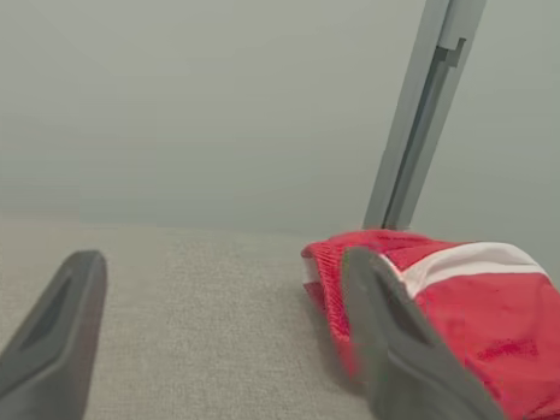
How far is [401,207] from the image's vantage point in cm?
79.5

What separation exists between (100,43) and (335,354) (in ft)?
1.408

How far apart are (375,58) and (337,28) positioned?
0.059 meters

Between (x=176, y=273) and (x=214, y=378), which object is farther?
(x=176, y=273)

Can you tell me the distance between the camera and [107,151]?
652 millimetres

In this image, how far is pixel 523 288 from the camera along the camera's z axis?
36.3 centimetres

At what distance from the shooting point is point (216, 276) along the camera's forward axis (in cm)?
37.5

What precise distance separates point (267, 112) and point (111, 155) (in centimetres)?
18.4

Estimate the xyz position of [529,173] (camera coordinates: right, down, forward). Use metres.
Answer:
(0.323, -0.047, 0.802)

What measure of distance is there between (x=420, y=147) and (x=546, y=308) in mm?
427

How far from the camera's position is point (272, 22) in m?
0.632

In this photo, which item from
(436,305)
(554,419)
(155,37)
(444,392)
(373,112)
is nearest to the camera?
(444,392)

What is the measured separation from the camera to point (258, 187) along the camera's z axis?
720 millimetres

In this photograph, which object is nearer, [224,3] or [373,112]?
[224,3]

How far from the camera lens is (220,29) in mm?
621

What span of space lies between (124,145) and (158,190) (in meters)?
0.069

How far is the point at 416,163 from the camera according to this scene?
768mm

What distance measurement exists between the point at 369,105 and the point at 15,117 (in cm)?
39.9

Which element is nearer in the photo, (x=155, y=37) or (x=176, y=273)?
(x=176, y=273)

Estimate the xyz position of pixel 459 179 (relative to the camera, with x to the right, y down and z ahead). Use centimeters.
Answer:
(23.0, -3.9, 79.1)

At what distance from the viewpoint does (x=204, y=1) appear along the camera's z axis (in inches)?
23.77

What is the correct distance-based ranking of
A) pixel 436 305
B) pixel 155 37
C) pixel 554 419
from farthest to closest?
pixel 155 37 → pixel 436 305 → pixel 554 419

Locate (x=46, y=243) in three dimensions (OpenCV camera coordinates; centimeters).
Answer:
(-15.2, 2.3, 37.5)
